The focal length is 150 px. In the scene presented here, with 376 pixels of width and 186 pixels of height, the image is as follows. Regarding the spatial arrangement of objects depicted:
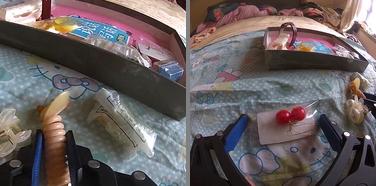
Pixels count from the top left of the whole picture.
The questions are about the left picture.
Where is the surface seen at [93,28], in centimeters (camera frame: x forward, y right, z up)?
(23.5, 0.4, 10.5)

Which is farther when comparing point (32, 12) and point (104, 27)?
point (104, 27)

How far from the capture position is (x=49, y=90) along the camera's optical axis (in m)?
0.137

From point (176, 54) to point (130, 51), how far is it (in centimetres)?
14.7

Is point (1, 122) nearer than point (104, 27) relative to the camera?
Yes

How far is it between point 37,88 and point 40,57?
0.155ft

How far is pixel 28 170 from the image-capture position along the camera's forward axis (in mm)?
67

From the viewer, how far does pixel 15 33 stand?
0.488ft

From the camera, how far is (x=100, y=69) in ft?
0.489

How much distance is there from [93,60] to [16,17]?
141 millimetres

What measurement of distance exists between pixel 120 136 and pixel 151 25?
10.84 inches

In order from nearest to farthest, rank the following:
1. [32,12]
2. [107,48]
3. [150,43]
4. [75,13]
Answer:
[107,48] → [32,12] → [150,43] → [75,13]

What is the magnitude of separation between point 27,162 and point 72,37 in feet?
0.594

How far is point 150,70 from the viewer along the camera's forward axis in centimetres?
13.0

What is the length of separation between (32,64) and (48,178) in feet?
0.382

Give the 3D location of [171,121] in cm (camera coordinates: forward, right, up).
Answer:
(14.7, 8.8, -3.0)

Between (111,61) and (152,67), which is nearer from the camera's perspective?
(111,61)

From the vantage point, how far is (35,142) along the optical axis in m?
0.093

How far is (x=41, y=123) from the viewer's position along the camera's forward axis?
0.387 ft

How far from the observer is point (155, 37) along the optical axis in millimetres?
292

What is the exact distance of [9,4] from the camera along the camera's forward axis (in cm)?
19.5

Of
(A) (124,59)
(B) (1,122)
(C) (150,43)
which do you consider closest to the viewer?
(B) (1,122)

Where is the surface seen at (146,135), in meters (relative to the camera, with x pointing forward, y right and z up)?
(0.118, 0.047, -0.034)
